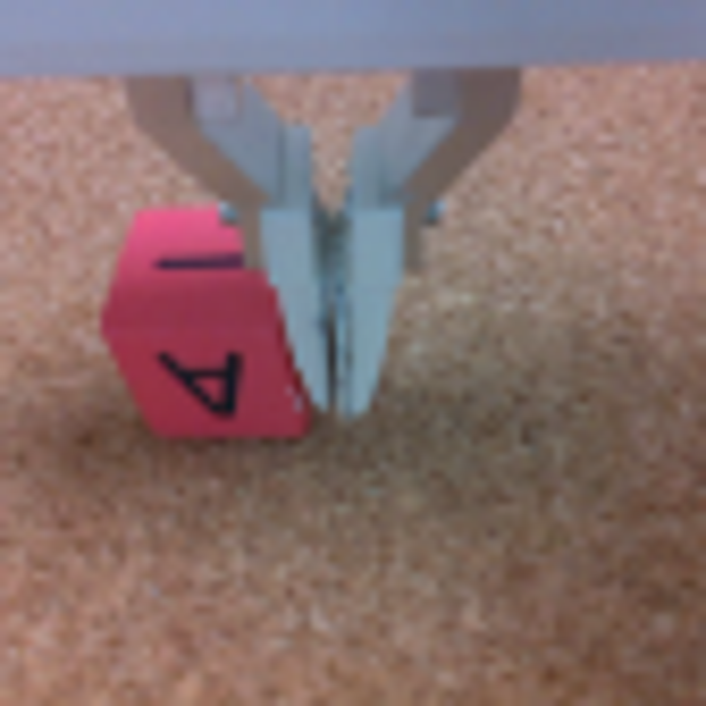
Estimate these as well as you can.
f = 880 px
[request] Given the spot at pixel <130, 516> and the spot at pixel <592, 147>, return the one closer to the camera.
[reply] spot at pixel <130, 516>
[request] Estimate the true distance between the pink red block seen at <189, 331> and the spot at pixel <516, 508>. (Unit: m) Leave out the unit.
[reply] 0.074
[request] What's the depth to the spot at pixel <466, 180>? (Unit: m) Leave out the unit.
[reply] 0.242
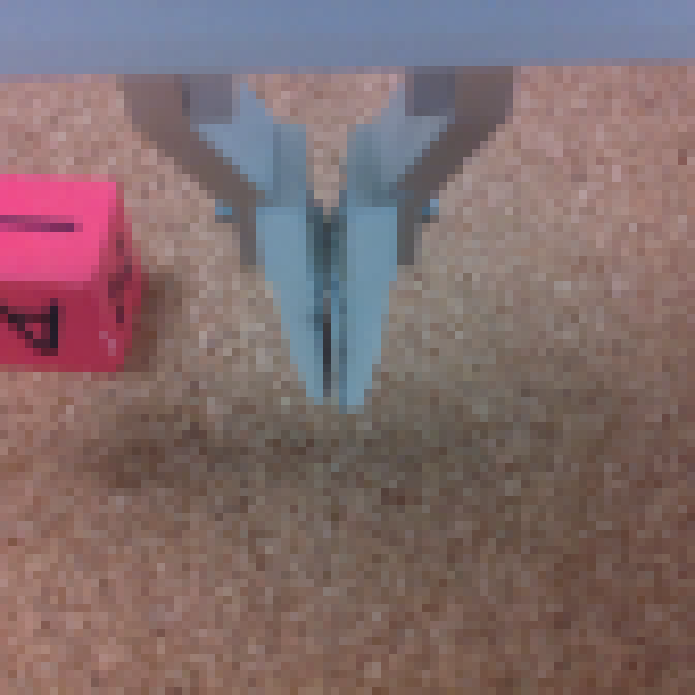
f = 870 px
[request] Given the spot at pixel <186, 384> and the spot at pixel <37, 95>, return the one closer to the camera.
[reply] spot at pixel <186, 384>
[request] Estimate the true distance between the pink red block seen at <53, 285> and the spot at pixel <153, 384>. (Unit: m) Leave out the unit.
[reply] 0.037
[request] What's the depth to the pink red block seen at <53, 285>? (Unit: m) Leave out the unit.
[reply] 0.197
